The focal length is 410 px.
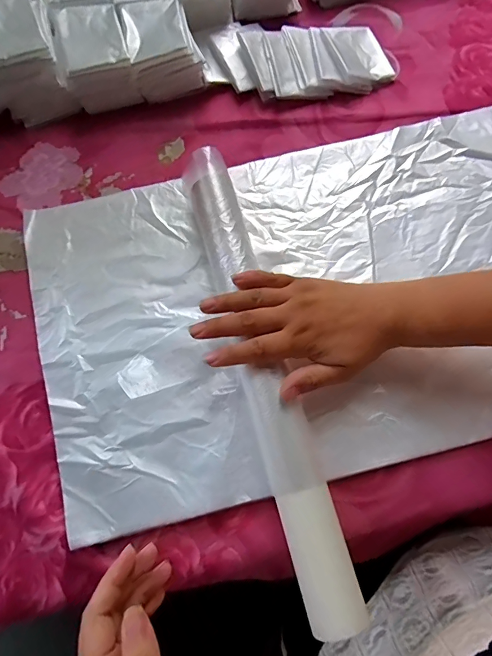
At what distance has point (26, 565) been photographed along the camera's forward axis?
1.062 ft

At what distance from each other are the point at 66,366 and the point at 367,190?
1.071 ft

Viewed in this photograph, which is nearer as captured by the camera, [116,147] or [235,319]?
[235,319]

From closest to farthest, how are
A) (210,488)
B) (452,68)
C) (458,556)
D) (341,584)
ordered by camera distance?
(341,584) < (210,488) < (458,556) < (452,68)

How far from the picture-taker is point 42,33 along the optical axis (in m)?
0.397

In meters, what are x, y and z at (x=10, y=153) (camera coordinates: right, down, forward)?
(-0.252, -0.188, 0.421)

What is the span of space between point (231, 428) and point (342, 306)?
133mm

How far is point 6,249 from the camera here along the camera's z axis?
391mm

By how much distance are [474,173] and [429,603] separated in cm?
38.3

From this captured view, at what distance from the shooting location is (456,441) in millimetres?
341

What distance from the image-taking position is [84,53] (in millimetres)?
396

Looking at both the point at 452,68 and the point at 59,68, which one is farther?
the point at 452,68

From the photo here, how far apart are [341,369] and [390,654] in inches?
8.72

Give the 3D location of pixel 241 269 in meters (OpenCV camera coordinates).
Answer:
(-0.004, -0.050, 0.338)

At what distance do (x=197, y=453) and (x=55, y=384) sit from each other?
134 mm

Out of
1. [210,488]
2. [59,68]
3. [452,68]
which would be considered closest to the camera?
[210,488]

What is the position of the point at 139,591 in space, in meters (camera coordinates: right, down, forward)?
(-0.071, 0.176, 0.280)

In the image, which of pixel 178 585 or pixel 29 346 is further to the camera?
pixel 29 346

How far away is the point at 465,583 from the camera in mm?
331

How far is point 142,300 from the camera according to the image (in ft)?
1.216

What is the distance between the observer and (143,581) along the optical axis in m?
0.281

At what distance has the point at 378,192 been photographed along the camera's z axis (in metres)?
0.400

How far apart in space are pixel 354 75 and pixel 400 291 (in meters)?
0.276
